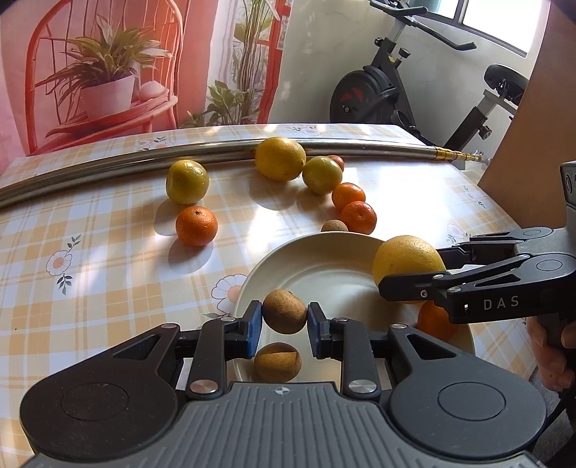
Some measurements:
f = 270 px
Question: How wide is the small brown fruit where the fingers would close on it? No need to be exact.
Answer: 27 mm

Question: Compute the norm of the vector from the small brown fruit at (284, 311) to the metal pole at (107, 166). No need to be exact.
Answer: 279 mm

Question: In terms of depth, which comes first from the camera: the cream plate or the exercise bike?
Answer: the cream plate

Question: Is the yellow citrus or the orange the nearer one?
Answer: the orange

Question: What is the distance between the camera and the small brown fruit? No need to be exact.
Answer: 141 mm

Question: What distance separates the metal pole from the camera? No need to be exact.
Answer: 267 mm

